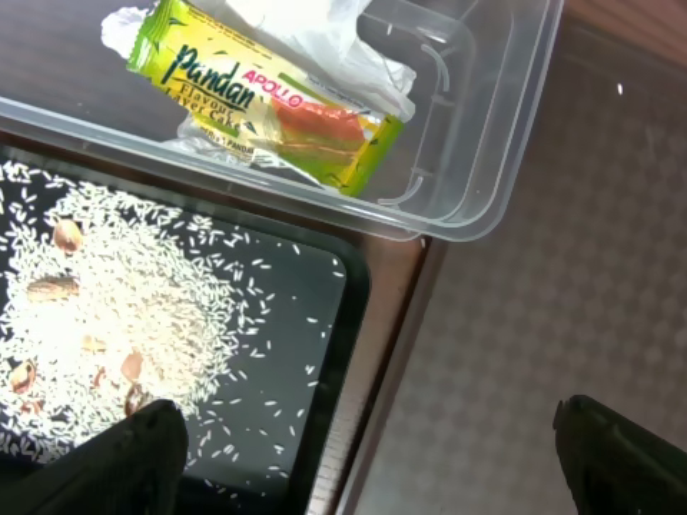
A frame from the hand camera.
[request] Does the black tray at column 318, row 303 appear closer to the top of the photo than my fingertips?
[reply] yes
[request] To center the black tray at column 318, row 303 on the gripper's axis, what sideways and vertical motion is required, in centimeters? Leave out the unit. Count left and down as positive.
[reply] 3.0, 8.0
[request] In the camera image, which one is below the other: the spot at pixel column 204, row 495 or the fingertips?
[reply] the spot at pixel column 204, row 495
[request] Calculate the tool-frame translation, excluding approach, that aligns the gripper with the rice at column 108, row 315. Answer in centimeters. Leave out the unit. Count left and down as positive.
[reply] 15.3, 7.8
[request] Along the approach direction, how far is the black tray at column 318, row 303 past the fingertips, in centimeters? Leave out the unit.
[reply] 17.6
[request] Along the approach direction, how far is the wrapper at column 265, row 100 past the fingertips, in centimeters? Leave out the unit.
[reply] 18.7
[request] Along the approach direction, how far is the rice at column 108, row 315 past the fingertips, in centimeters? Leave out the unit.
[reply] 15.9
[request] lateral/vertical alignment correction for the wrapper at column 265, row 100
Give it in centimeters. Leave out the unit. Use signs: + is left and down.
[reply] 5.4, -3.9
